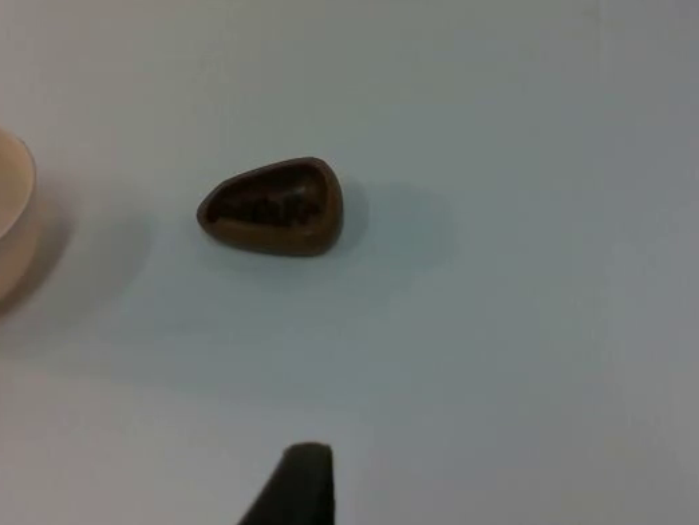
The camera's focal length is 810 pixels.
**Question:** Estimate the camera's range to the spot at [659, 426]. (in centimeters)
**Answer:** It's roughly 41.9 cm from the lens.

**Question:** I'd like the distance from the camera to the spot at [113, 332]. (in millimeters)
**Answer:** Close to 492 mm.

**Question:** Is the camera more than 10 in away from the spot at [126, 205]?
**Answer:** Yes

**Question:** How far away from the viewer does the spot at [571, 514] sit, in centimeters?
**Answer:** About 39.2 cm from the camera.

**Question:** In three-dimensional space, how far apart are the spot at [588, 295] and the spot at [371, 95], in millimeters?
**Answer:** Roughly 242 mm.

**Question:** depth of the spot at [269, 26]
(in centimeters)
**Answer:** The camera is 70.1 cm from the spot at [269, 26].

